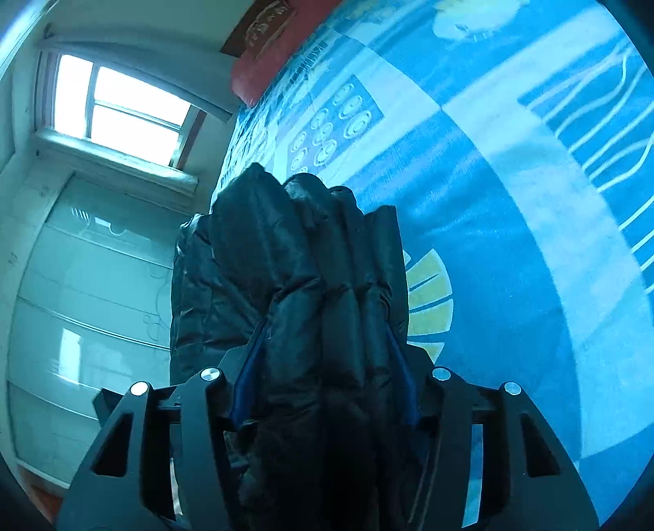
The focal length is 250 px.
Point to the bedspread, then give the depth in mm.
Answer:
[511,204], 93 mm

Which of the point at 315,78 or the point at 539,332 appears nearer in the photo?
the point at 539,332

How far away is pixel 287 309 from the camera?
0.346 ft

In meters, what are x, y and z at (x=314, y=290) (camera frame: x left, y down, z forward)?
(0.006, 0.011, 0.111)

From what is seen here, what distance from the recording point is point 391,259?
0.424ft

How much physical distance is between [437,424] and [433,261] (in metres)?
0.090

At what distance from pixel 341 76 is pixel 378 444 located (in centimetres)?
39.4

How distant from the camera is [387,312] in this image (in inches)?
4.53

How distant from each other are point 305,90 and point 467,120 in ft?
1.274

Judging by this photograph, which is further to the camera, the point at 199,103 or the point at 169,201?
the point at 169,201

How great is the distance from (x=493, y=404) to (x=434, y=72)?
0.224m

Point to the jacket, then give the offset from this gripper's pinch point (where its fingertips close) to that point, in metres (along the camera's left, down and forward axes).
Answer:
(311, 286), offset (0.009, -0.027, -0.018)

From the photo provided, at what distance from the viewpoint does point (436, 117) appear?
0.139 m

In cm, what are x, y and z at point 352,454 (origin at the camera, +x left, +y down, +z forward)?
(-1.0, 8.0, 8.4)

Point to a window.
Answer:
(119, 106)

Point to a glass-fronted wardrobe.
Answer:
(82,306)

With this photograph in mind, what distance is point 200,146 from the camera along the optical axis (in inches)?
64.17

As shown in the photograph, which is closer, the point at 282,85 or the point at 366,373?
the point at 366,373

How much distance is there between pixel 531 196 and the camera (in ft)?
0.274

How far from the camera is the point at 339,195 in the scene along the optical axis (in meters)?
0.152

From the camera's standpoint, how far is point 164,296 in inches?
70.38
